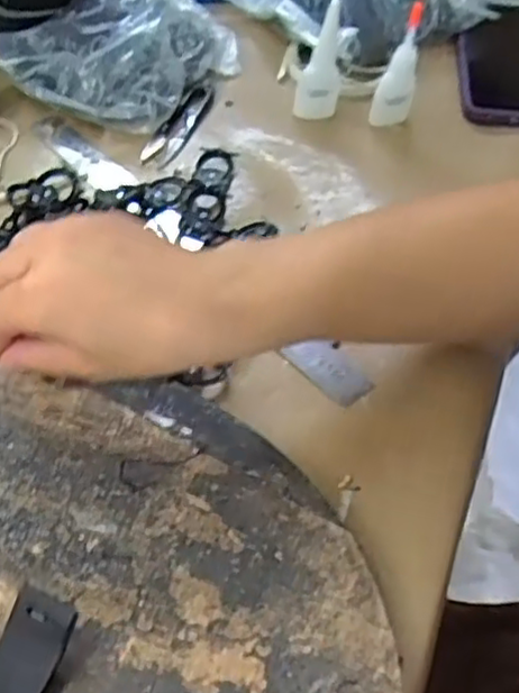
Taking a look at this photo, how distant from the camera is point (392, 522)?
369mm

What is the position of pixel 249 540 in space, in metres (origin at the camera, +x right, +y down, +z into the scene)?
(-0.005, 0.090, 0.342)

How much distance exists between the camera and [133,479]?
0.35 metres

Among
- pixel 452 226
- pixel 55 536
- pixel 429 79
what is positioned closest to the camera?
pixel 55 536

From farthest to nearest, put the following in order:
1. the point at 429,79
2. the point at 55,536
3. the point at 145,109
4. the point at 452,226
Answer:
the point at 429,79
the point at 145,109
the point at 452,226
the point at 55,536

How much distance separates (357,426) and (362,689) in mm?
141

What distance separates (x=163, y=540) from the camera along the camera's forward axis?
336mm

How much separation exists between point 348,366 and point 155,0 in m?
0.34

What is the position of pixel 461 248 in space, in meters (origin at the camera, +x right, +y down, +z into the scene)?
(0.093, -0.045, 0.367)

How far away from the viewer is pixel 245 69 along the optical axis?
59.2cm

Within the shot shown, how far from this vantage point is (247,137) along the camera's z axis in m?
0.56

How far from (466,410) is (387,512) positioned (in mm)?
78

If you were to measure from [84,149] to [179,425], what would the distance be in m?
0.24

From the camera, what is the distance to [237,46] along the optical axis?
1.953 ft

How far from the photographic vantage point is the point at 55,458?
0.35 metres

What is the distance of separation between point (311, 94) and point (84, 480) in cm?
33.7

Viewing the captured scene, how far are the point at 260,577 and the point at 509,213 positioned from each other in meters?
0.21

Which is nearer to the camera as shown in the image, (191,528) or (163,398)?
(191,528)

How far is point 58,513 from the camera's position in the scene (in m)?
0.34

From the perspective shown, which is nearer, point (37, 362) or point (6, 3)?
point (37, 362)

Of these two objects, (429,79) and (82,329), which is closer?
(82,329)

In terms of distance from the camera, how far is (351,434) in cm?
40.5

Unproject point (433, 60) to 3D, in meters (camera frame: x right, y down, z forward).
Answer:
(0.133, -0.223, 0.620)
